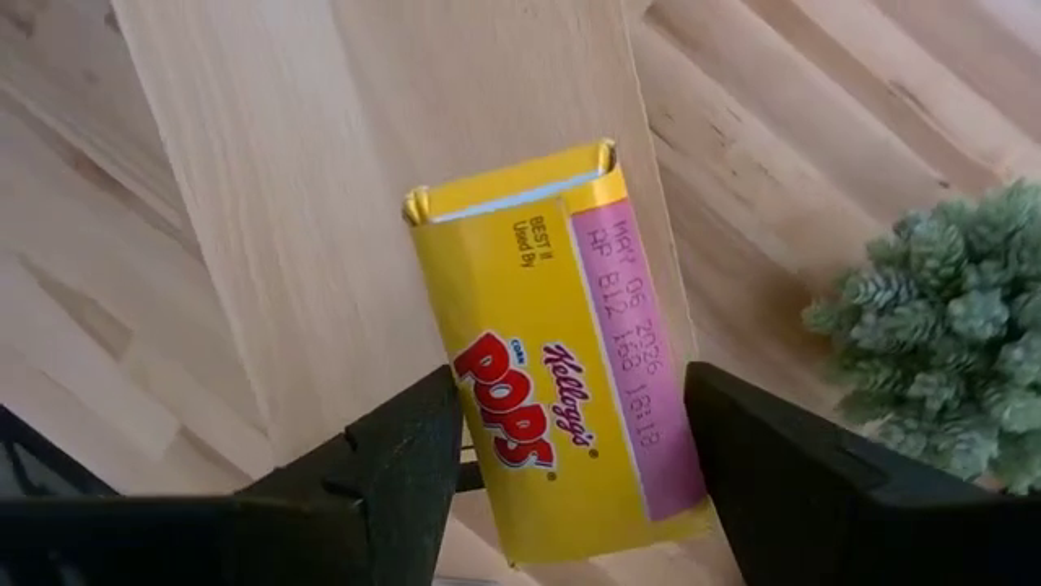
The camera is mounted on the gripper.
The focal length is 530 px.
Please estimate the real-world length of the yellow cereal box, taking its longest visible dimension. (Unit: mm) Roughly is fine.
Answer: 67
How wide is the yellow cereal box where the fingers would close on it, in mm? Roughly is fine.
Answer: 36
